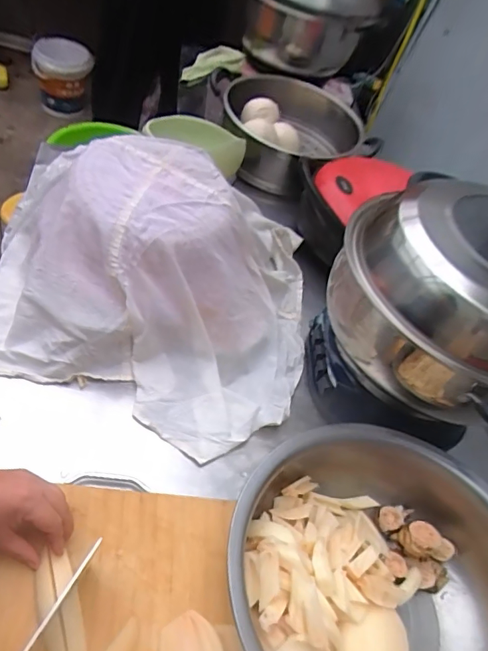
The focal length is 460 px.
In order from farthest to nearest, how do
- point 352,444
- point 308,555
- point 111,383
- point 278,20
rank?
point 278,20 > point 111,383 > point 352,444 > point 308,555

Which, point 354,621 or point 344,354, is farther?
point 344,354

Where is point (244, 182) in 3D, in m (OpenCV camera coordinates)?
(-0.009, -0.303, 1.113)

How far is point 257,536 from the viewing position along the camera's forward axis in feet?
1.617

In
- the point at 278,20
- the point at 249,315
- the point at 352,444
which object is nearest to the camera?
the point at 352,444

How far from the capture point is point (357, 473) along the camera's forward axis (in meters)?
0.608

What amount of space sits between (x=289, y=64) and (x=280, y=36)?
0.063 m

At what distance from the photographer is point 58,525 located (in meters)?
0.422

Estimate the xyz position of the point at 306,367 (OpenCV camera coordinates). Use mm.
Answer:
(98, 75, 772)

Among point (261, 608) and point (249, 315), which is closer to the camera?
point (261, 608)

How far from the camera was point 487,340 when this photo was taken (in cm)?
59.9

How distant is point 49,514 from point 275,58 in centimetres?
125.9

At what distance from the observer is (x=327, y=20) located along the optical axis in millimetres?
1213

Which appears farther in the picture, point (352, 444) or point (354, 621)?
point (352, 444)

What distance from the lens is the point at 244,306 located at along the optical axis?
73.5 centimetres

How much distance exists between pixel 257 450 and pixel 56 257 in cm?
38.8

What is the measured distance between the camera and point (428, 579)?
558mm

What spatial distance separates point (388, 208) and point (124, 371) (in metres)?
0.415

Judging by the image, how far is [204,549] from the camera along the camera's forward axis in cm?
49.5

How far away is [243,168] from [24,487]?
0.847 meters

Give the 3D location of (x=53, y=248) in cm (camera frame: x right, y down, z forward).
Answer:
(-26.7, -10.3, 64.6)

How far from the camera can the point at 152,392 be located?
650 millimetres

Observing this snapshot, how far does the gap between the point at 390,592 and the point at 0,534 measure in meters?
0.421
